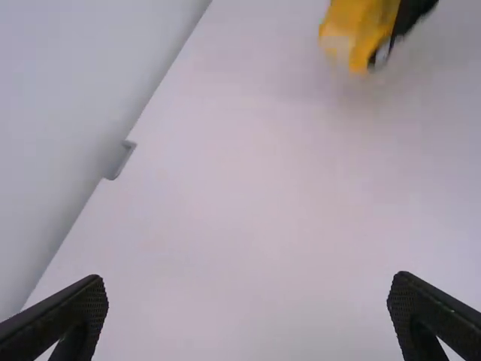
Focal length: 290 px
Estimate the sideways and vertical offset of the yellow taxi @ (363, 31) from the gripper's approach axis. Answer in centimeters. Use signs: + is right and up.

(+8.9, +7.9)

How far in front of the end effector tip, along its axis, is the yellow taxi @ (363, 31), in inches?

7.2

